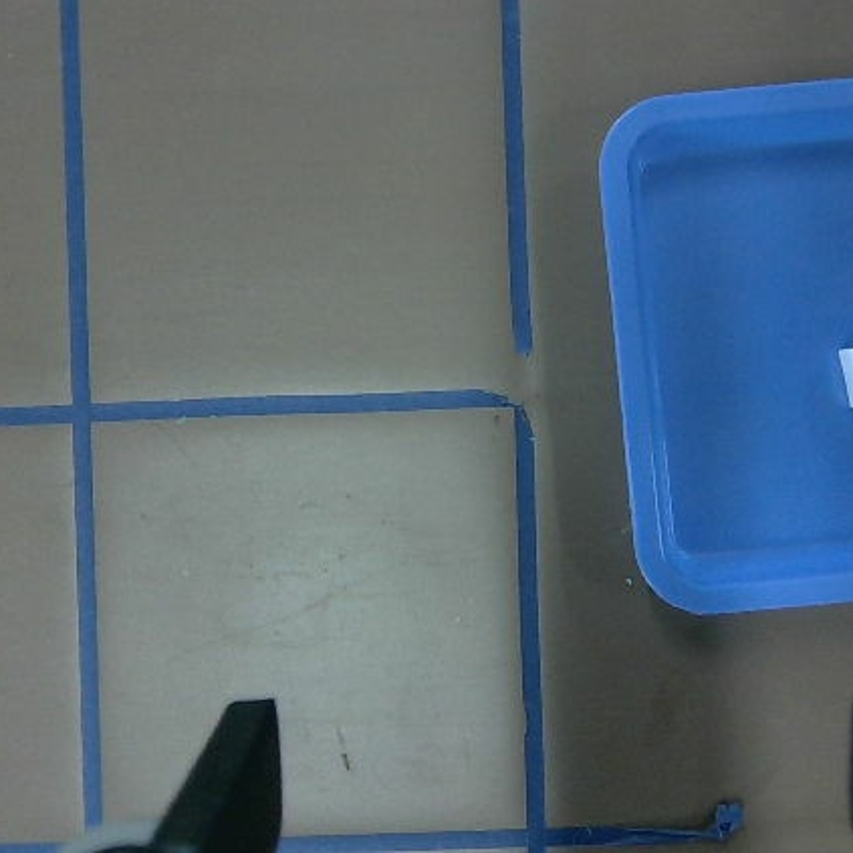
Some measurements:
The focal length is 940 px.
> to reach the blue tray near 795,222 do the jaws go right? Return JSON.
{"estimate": true}
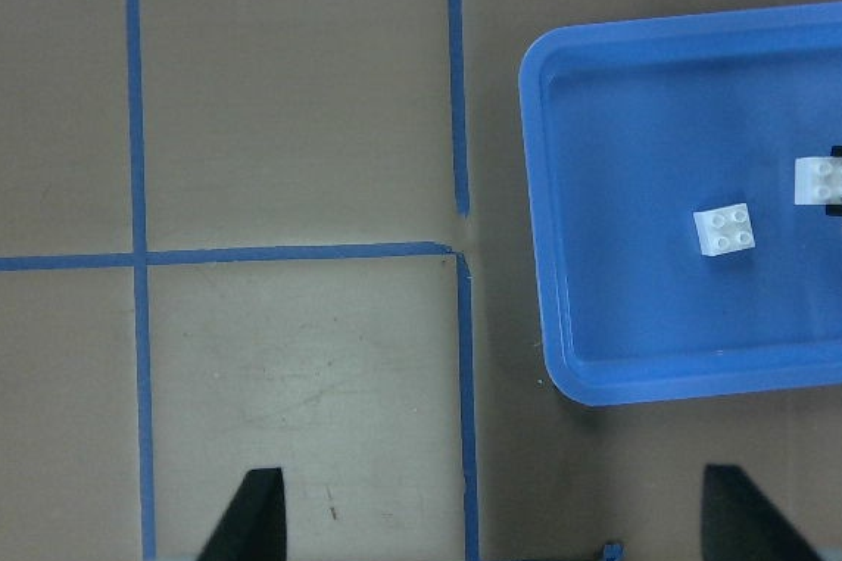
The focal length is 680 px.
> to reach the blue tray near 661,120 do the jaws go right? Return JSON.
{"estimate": true}
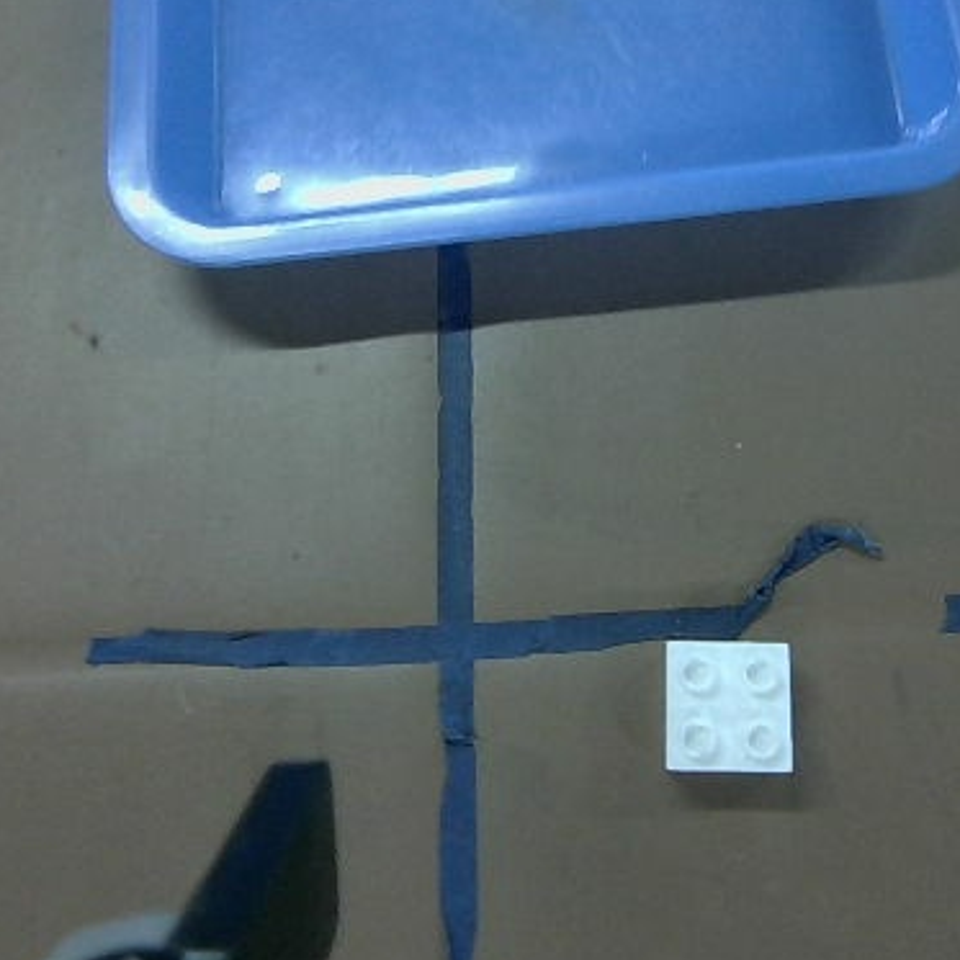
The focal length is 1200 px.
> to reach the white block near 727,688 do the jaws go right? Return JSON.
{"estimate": true}
